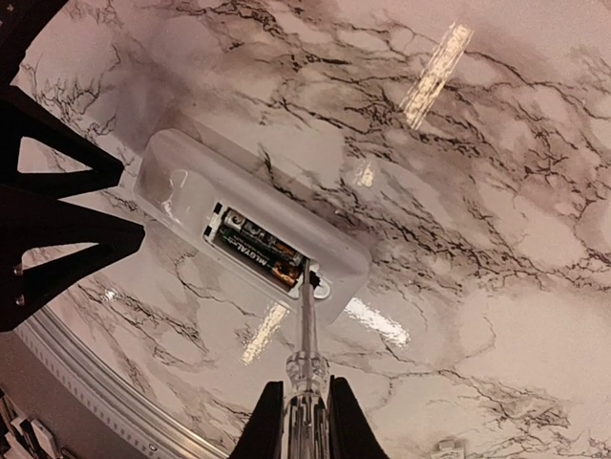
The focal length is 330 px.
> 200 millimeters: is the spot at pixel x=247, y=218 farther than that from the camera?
No.
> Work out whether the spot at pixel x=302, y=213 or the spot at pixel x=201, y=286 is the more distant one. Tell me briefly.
The spot at pixel x=201, y=286 is farther.
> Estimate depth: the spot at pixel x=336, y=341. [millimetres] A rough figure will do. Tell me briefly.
It's 181 millimeters away.
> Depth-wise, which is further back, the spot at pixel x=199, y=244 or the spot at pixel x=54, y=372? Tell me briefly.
the spot at pixel x=54, y=372
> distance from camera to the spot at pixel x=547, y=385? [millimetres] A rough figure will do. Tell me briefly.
It's 153 millimeters away.
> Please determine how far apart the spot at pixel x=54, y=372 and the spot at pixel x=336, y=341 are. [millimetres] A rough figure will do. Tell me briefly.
Somewhere around 372 millimeters.
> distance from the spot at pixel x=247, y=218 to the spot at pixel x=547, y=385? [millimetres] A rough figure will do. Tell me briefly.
My estimate is 213 millimeters.
